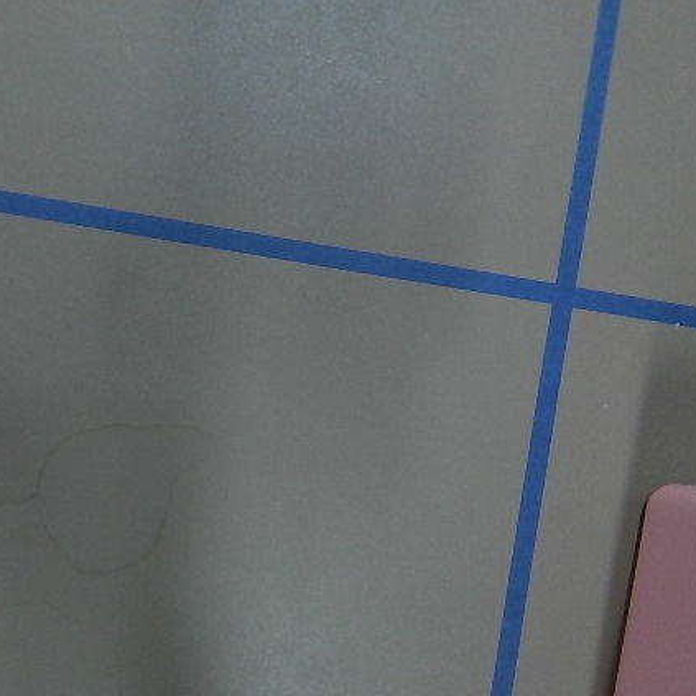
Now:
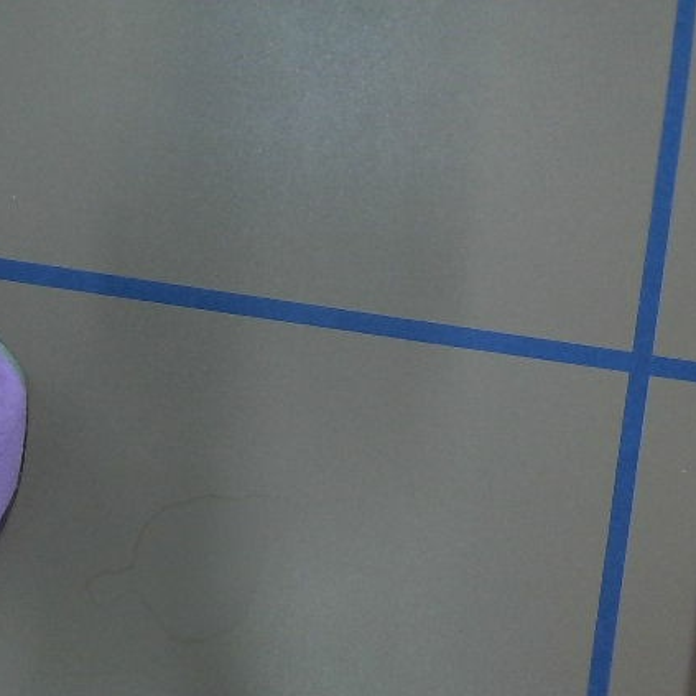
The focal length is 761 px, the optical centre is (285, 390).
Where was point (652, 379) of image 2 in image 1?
[575, 311]
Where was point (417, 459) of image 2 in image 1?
[332, 390]
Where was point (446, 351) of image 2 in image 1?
[365, 279]
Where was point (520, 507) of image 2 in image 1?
[437, 440]
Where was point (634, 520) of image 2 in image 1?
[553, 455]
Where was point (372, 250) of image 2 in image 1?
[290, 173]
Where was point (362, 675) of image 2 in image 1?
[272, 609]
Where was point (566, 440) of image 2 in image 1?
[486, 372]
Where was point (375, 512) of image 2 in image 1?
[289, 443]
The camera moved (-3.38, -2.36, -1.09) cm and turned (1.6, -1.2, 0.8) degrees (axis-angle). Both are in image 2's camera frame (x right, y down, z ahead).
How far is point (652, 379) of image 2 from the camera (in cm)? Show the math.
Match in image 1: (575, 311)
Lens distortion: small
With the camera's turn undone = (575, 311) rotated by (-1.6, 1.2, -0.8) degrees = (592, 328)
Parallax in x = 592 − 652 = -60 px
Pixels from centre = 592 − 285 = 307 px
Depth = (focal length × move right − pixels from centre × move ahead) ÷ parallax = (761 × (-3.38) − 307 × (-1.09)) ÷ (-60) = (-2572.18 − (-334.63)) ÷ (-60) = -2237.55 ÷ (-60) = 37.3 cm
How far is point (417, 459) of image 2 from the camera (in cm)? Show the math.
Match in image 1: (332, 390)
Lens distortion: small
With the camera's turn undone = (332, 390) rotated by (-1.6, 1.2, -0.8) degrees = (348, 411)
Parallax in x = 348 − 417 = -69 px
Pixels from centre = 348 − 285 = 63 px
Depth = (focal length × move right − pixels from centre × move ahead) ÷ parallax = (761 × (-3.38) − 63 × (-1.09)) ÷ (-69) = (-2572.18 − (-68.67)) ÷ (-69) = -2503.51 ÷ (-69) = 36.3 cm
